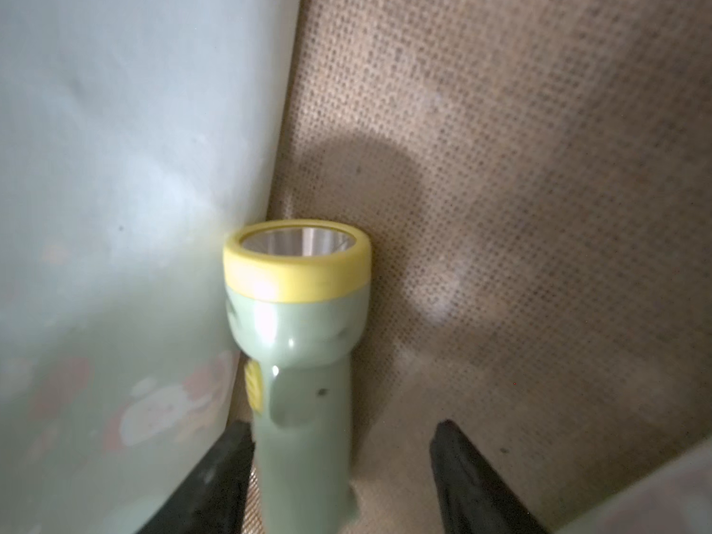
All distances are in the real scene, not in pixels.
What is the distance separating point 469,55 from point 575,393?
0.09m

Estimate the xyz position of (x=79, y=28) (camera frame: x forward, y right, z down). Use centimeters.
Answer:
(5.0, -4.6, -3.7)

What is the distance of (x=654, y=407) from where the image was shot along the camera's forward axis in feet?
0.28

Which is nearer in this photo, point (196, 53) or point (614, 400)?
point (196, 53)

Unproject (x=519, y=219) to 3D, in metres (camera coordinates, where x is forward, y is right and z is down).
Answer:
(0.085, 0.043, -0.012)

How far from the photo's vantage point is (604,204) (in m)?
0.08

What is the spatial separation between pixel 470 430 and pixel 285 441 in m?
0.06

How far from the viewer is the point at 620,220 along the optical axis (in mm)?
76

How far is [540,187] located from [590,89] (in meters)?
0.02

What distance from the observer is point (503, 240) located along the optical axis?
0.09 metres

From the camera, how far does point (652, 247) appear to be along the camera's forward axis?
2.95 inches

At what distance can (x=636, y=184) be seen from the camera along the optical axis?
7.2 cm

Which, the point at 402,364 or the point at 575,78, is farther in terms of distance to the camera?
the point at 402,364

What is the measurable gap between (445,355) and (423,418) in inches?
1.10

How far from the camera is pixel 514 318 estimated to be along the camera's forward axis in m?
0.10

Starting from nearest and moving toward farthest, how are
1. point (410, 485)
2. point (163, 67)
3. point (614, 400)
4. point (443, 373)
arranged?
point (163, 67) → point (614, 400) → point (443, 373) → point (410, 485)

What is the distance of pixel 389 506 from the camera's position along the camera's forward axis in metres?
0.14

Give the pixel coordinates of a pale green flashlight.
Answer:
[300,352]
